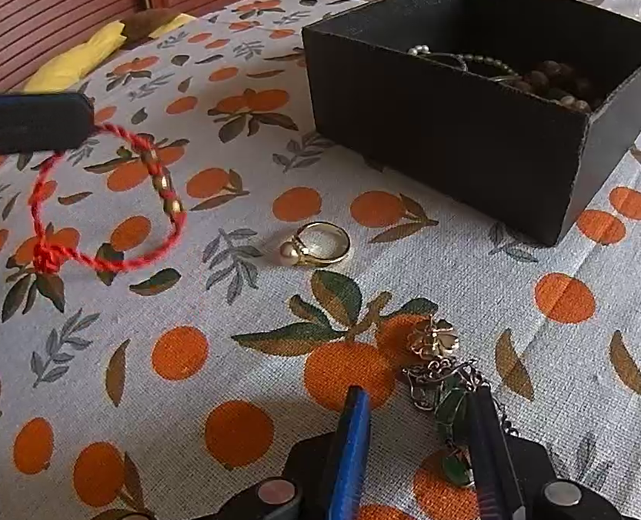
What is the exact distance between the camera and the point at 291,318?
0.155 meters

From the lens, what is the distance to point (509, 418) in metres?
0.119

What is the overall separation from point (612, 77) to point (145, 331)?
0.245 metres

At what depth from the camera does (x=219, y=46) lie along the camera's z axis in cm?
34.6

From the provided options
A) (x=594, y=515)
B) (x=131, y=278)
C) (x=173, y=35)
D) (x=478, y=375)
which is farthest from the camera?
(x=173, y=35)

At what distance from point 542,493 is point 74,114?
17.4cm

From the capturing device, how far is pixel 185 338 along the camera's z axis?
0.514 feet

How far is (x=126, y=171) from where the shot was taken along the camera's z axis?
237 mm

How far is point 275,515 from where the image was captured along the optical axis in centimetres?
7.1

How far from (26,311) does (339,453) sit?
0.534 ft

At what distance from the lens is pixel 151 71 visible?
1.103 feet

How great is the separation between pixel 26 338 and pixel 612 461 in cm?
21.5

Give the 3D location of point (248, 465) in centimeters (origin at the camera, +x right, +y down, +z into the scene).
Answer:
(-2.2, 5.6, 12.3)

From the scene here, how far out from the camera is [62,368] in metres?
0.156

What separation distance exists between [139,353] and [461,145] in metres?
0.135

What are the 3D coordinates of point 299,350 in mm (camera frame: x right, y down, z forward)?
(-7, 28, 146)

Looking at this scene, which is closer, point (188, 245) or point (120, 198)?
point (188, 245)

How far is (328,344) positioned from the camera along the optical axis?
0.146 meters

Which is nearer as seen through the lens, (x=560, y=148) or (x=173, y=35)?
(x=560, y=148)

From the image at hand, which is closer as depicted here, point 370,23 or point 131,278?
point 131,278

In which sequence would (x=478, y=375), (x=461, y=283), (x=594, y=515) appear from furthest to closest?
(x=461, y=283) > (x=478, y=375) > (x=594, y=515)

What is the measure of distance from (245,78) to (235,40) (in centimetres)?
8.3

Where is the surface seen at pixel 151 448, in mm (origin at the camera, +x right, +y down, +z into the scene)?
(-54, 55, 130)
